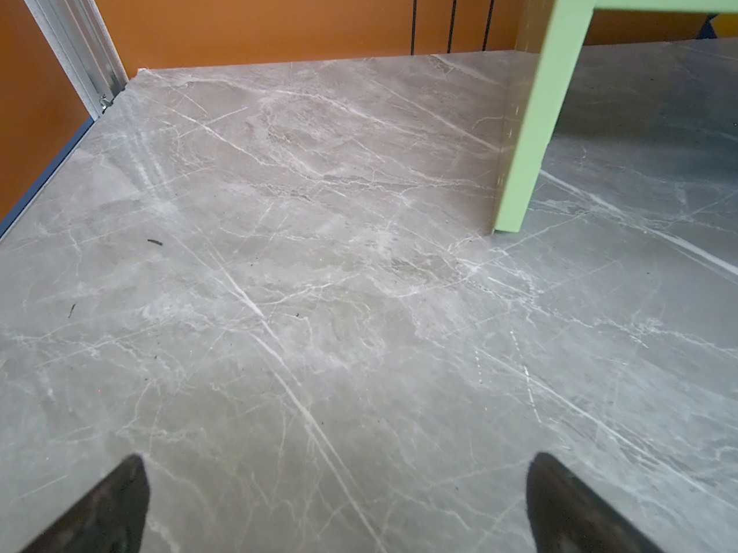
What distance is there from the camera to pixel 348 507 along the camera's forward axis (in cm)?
15.3

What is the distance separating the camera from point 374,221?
0.24 meters

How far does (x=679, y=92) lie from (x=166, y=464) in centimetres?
42.1

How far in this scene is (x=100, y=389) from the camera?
0.595 ft

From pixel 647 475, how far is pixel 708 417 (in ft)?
0.13

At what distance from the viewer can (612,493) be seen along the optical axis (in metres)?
0.16

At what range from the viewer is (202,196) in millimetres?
263

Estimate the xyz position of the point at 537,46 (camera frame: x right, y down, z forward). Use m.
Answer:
(0.068, -0.087, 0.159)

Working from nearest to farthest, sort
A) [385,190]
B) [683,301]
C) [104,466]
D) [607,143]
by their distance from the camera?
[104,466] < [683,301] < [385,190] < [607,143]

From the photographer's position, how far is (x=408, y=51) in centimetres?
40.1

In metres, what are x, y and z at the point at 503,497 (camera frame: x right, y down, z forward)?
(0.050, 0.077, 0.155)

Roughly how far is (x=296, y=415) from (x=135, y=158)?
0.24 metres

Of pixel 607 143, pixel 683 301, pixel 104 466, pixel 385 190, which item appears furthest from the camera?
pixel 607 143

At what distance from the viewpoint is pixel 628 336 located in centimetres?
19.5

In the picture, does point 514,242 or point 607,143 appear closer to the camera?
point 514,242

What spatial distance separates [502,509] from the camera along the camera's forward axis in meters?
0.15

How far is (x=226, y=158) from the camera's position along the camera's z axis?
0.29 meters

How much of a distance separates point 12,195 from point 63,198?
0.09 meters

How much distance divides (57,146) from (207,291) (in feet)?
0.96

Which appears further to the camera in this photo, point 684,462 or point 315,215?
point 315,215

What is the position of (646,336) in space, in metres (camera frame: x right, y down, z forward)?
(0.128, 0.026, 0.194)

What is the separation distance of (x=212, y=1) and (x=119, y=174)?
0.677ft

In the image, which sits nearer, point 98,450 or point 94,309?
point 98,450
